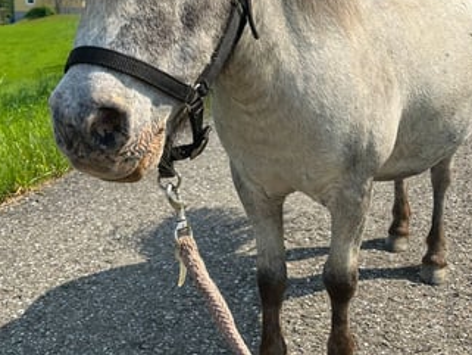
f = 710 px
Q: Let me know whether the halter cheek piece is farther from the camera than 40 centimeters. Yes or no?
A: yes
Q: Let me know whether point (328, 59) is farther from the camera than 46 centimeters. Yes or no?
A: yes
Q: Let me know whether the rope clip is farther from the camera than 100 centimeters. Yes or no?
A: no
Q: Let me know whether the pony at (263, 53) is farther from the camera than 100 centimeters. Yes or no?
A: no
Q: Let me know whether point (112, 97) is farther from the camera than 30 centimeters. Yes or no?
A: yes
Q: Let me know whether point (293, 6) is farther from the camera than 40 centimeters. Yes or no?
A: yes
Q: Estimate depth: point (72, 111). (in centimeters) Roughly is fine.
A: ~61 centimeters
Q: Between the halter cheek piece at (208, 72) and point (328, 59), what's the distance? (in centimeters) Roughly is fine.
A: ~20 centimeters
